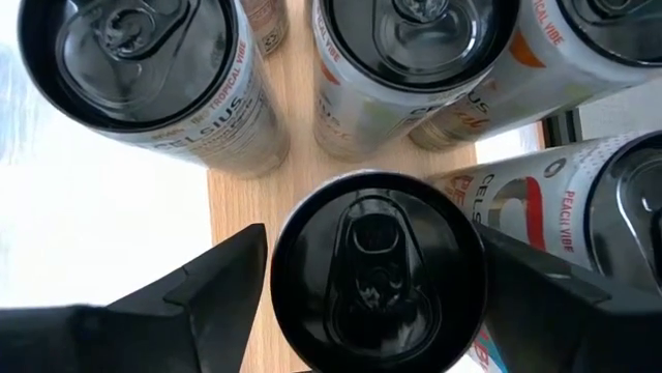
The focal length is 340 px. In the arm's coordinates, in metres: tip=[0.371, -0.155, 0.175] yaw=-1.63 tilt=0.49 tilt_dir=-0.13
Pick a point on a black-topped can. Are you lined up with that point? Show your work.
Black-topped can: pixel (378, 271)
Where the gripper would land: (360, 242)
Gap right in the picture ≈ 0.001 m
Gap up in the picture ≈ -0.006 m
Picture right, in the arm's axes = (cos(yaw), sin(yaw)) = (cos(-1.63), sin(-1.63)) = (-0.059, -0.998)
Picture up, in the arm's axes = (-sin(yaw), cos(yaw)) = (0.998, -0.059)
Move = gap right × picture right + gap up × picture up = 0.001 × (-0.059, -0.998) + (-0.006) × (0.998, -0.059) = (-0.006, -0.001) m
New position = tip + move = (0.371, -0.155) + (-0.006, -0.001) = (0.365, -0.156) m
Length of the move = √((-0.006)² + (-0.001)²) = 0.006 m
Lined up (within 0.02 m)? 0.006 < 0.02, so yes
